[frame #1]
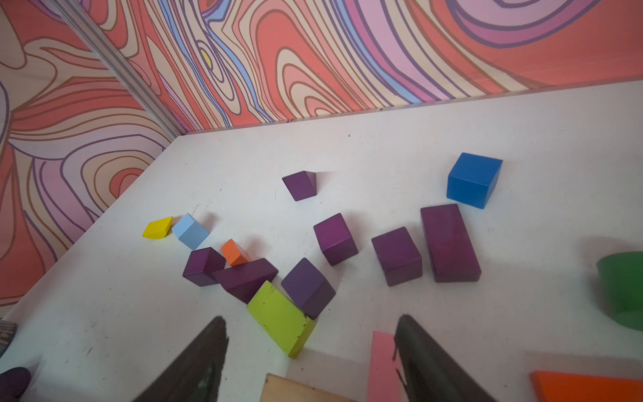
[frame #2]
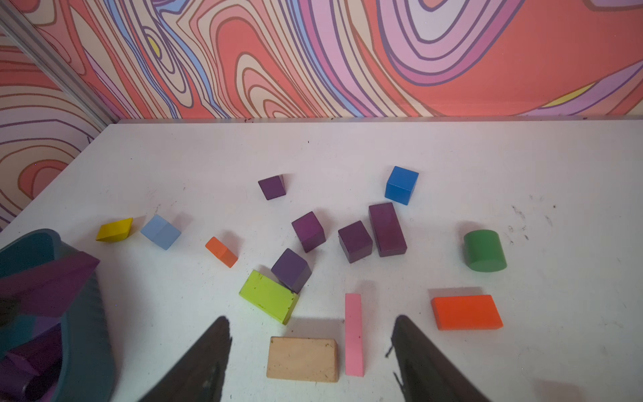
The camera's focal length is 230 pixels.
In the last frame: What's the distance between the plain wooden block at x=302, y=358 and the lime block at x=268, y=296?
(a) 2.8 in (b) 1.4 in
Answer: a
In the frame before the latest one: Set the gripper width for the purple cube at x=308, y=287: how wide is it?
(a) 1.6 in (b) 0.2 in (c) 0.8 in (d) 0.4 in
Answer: a
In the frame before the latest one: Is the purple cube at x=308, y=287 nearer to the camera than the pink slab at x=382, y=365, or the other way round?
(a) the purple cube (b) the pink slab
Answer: b
